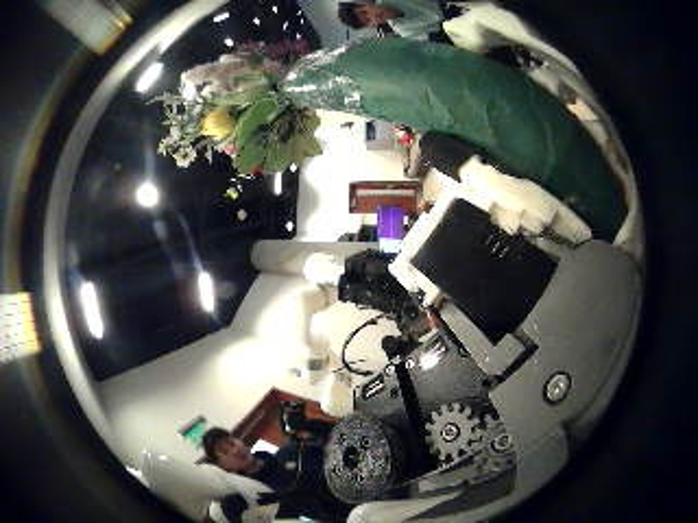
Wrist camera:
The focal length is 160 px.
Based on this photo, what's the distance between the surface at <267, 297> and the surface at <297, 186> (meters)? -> Roughly 3.18 m
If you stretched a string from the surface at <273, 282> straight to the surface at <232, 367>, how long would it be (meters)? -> Roughly 1.54 m
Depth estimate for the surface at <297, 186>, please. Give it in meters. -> Roughly 4.26 m
